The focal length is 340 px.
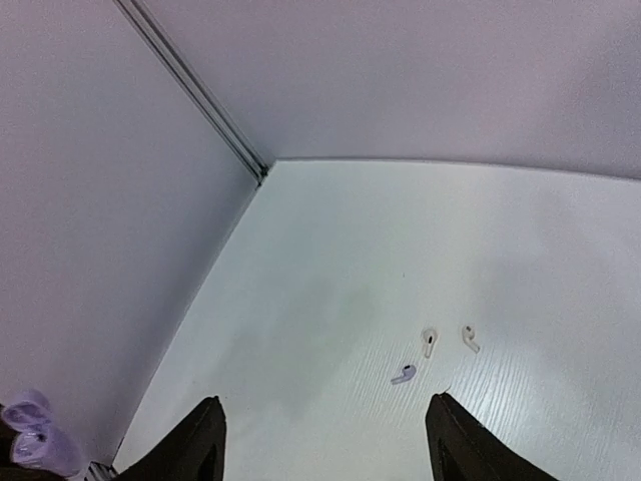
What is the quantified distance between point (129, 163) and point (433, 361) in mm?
559

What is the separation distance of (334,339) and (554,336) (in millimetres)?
269

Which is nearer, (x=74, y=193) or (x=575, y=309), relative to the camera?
(x=575, y=309)

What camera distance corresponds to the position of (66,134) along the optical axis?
41.7 cm

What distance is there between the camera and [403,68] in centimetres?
40.3

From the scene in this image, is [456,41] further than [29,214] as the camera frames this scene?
No

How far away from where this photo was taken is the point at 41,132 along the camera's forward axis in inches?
14.99

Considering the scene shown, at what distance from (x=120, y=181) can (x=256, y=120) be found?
283mm

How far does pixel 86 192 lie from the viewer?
1.518 feet

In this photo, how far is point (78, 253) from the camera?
0.461m

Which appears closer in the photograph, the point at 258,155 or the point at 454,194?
the point at 454,194

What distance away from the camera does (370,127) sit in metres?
0.528

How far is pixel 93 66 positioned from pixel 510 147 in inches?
26.29

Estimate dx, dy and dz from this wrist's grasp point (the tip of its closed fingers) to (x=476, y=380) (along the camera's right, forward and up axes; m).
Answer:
(0.164, 0.227, -0.098)

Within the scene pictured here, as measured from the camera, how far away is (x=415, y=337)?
382mm

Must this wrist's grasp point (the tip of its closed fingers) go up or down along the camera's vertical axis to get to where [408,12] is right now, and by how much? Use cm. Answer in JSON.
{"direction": "up", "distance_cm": 31.5}

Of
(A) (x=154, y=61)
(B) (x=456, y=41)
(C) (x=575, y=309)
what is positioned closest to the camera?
(C) (x=575, y=309)

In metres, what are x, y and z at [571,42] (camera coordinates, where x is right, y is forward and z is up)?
(0.271, 0.259, 0.214)

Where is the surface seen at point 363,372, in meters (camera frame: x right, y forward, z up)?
(0.049, 0.385, -0.158)

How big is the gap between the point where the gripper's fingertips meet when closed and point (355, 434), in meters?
0.303

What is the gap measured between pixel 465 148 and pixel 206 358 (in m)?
0.515

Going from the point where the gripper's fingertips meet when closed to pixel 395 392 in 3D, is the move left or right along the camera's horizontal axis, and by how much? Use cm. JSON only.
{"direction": "right", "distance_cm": 8.1}

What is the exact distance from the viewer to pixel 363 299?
44.2 cm

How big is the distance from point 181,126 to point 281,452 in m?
0.577

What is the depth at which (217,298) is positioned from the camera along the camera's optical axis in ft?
1.843

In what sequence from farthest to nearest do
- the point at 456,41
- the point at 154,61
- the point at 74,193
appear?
the point at 154,61 > the point at 74,193 > the point at 456,41

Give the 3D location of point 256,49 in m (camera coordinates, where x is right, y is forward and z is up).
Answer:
(-0.102, 0.470, 0.295)
